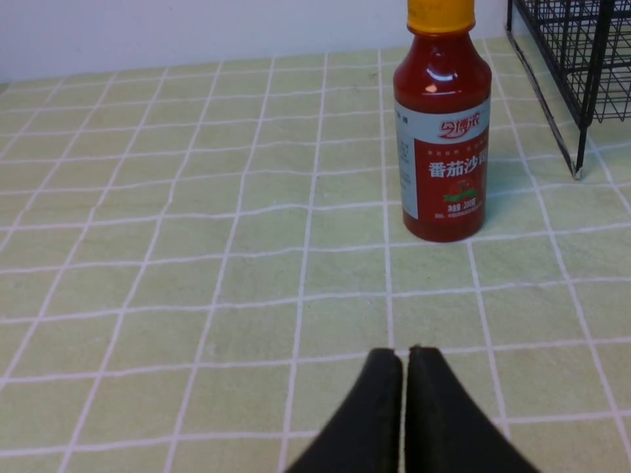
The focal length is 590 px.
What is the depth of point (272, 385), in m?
0.284
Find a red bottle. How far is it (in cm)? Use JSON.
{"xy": [442, 74], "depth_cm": 29.1}
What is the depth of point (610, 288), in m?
0.315
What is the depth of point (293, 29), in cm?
54.3
